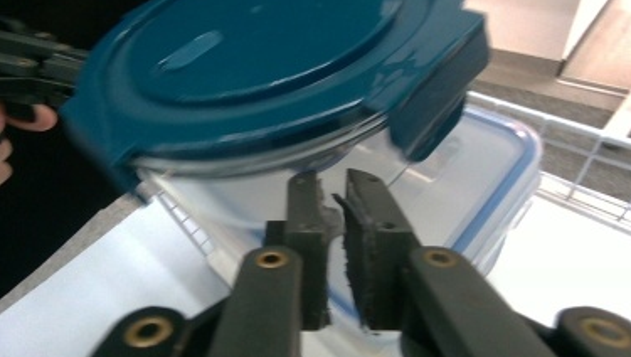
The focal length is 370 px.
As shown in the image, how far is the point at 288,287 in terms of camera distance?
0.067 m

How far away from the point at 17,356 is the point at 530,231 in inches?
25.18

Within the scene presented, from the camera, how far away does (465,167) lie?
0.533ft

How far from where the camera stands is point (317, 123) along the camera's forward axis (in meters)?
0.125

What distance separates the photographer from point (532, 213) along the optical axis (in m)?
0.449

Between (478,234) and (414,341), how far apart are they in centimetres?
7.9

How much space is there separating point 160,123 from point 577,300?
428mm

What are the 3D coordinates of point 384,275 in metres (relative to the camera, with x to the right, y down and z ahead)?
(0.015, 0.022, 0.083)

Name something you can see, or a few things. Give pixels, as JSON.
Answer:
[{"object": "lid", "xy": [281, 54]}]

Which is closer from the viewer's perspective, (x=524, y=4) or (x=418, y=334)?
(x=418, y=334)

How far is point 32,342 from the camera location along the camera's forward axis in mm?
443

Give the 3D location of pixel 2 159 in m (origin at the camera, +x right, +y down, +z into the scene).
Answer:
(-0.193, -0.012, 0.216)

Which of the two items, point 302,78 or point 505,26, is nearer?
point 302,78

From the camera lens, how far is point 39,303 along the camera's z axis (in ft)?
1.577

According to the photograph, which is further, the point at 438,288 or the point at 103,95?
the point at 103,95

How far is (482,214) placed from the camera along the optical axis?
0.146m

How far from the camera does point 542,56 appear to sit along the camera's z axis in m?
1.576

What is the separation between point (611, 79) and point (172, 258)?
1.722 meters
